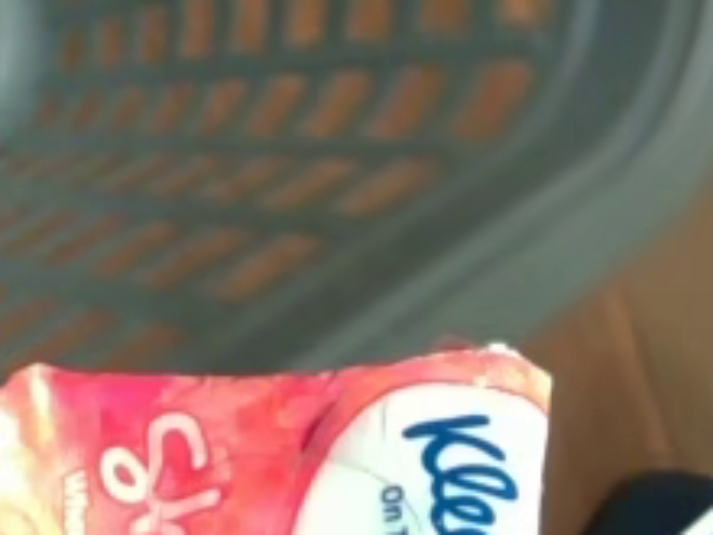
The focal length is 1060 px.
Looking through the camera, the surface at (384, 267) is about 0.193 m away.
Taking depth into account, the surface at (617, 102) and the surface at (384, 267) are 0.064 m apart.
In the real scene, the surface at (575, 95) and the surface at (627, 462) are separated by 0.532 m, point to point.
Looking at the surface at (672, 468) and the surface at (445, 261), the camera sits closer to the surface at (445, 261).
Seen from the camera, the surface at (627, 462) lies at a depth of 0.716 m.
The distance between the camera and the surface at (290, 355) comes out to 0.172 m.
